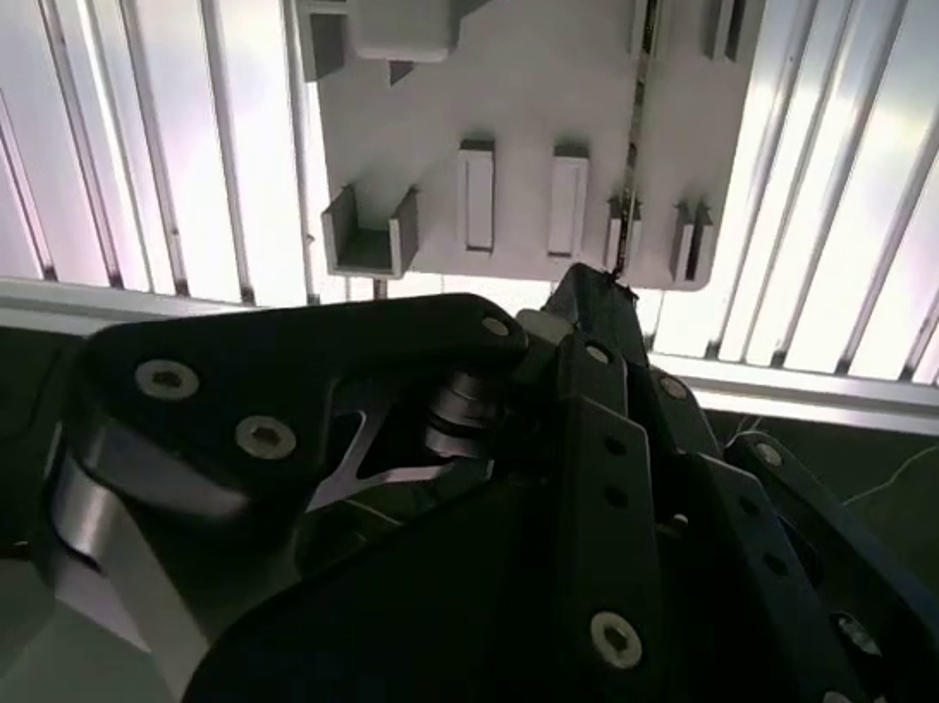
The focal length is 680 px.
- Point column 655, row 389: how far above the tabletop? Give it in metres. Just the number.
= 0.248
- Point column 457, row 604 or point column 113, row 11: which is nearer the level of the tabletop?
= point column 113, row 11
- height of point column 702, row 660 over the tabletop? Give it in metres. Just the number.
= 0.304
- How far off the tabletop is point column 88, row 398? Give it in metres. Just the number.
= 0.297
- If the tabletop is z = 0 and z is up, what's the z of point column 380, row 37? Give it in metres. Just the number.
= 0.146
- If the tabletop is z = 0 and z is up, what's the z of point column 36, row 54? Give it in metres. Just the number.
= 0.000
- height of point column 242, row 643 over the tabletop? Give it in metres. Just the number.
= 0.316
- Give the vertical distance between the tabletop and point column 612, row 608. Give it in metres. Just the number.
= 0.306
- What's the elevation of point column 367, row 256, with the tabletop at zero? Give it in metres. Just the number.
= 0.033
